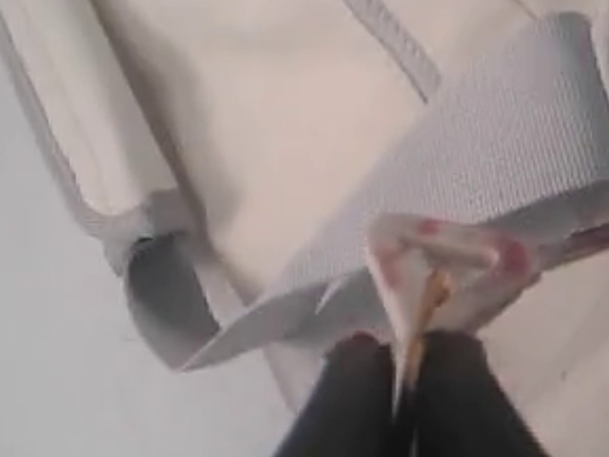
hey which is further back, point (26, 363) or point (308, 135)
point (26, 363)

hey which is further back, point (7, 350) or point (380, 137)
point (7, 350)

Between point (26, 363) and point (380, 137), what's the distance (mm)? Leave out the unit.
145

the camera and point (152, 22) less than 200mm apart? Reply YES or NO.
NO

Determine whether point (201, 327) is located at a distance greater than 200mm from the camera. Reply YES or NO.
YES

Does point (83, 24) sit beyond the 170mm mark from the camera? Reply YES or NO.
YES

Point (152, 22) is how far from point (83, 24) (mm)? Leave out the unit.
22

